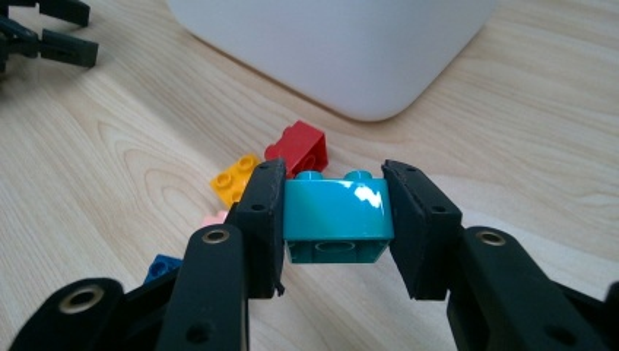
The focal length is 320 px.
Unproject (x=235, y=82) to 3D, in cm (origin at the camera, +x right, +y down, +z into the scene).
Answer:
(-6.0, -7.6, 25.9)

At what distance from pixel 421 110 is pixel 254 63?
12.7 centimetres

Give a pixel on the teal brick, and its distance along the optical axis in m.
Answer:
[336,217], 0.095 m

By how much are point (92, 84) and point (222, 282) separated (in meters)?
0.306

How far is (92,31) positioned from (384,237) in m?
0.388

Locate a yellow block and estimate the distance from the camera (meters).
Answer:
(235, 179), 0.184 meters

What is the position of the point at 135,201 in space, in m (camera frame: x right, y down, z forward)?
(-0.115, 0.017, 0.209)

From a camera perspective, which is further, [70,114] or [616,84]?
[70,114]

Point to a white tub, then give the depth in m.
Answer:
(329, 44), 0.168 m

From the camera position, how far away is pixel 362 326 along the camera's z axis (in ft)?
0.500

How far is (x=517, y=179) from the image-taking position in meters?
0.183

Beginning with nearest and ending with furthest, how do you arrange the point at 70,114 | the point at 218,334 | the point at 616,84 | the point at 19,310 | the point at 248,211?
the point at 218,334, the point at 248,211, the point at 19,310, the point at 616,84, the point at 70,114

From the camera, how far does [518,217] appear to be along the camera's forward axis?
17.1 centimetres

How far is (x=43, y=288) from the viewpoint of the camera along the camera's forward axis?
0.604 ft

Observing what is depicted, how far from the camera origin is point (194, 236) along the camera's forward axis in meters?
0.071

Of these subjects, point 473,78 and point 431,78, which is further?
point 473,78

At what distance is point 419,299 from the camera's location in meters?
0.081

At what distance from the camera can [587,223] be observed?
6.48 inches

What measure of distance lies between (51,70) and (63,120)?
8.1cm

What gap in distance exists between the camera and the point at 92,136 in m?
0.247

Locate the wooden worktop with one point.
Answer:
(110, 146)

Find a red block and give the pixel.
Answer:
[297,146]
